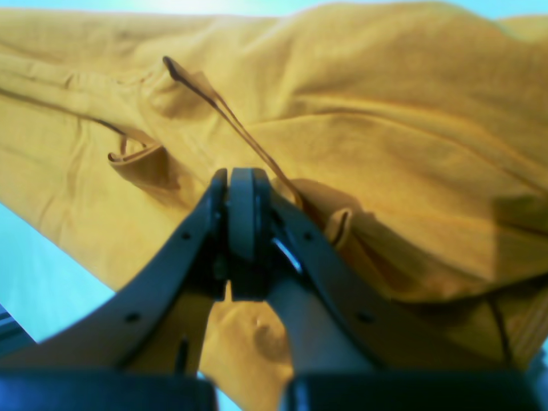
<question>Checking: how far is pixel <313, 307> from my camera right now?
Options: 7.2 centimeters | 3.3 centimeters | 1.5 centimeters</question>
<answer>7.2 centimeters</answer>
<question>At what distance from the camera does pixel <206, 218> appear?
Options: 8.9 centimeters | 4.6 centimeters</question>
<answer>8.9 centimeters</answer>
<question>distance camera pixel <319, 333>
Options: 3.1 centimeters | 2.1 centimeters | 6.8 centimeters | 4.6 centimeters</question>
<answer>6.8 centimeters</answer>
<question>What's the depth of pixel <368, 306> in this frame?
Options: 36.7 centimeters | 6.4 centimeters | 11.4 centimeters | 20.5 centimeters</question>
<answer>6.4 centimeters</answer>
